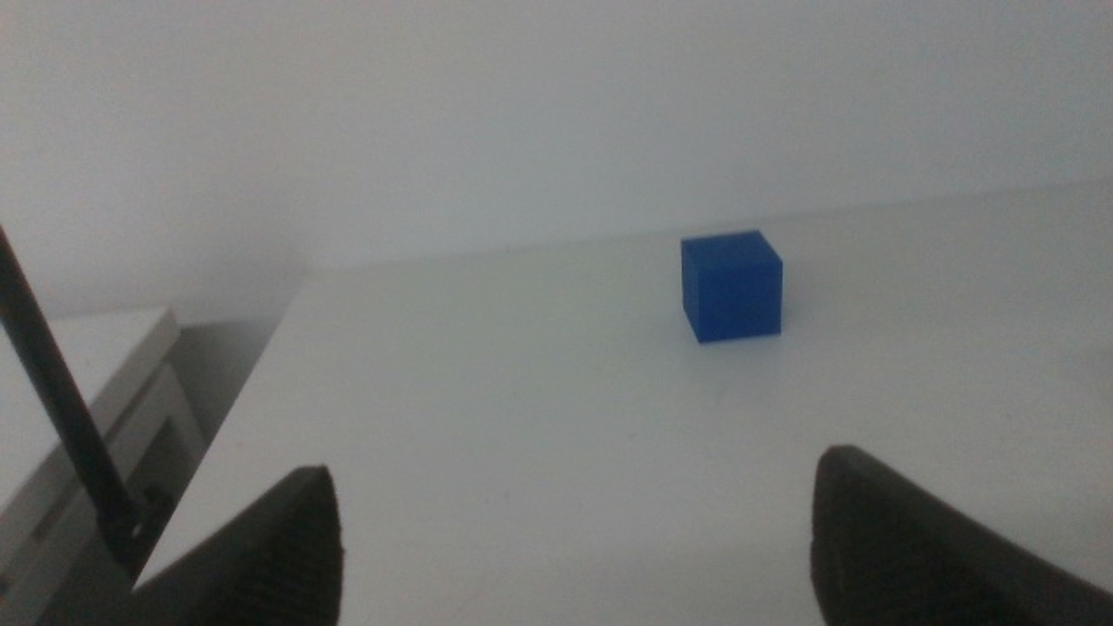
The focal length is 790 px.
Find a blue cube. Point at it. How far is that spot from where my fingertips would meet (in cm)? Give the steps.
Where the fingertips would meet: pixel (589, 506), depth ≈ 11.9 cm
Blue cube: pixel (733, 268), depth ≈ 46.3 cm
Ahead = object depth - fingertip depth = 46.3 - 11.9 = 34.4 cm
Right of the fingertips ≈ 9.5 cm
Down from the fingertips ≈ -5.7 cm
Distance = √(ahead² + right² + down²) = √(34.4² + 9.5² + (-5.7)²) = 36.1 cm
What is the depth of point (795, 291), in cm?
54.1
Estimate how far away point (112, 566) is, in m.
0.51
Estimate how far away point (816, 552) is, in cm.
11.8
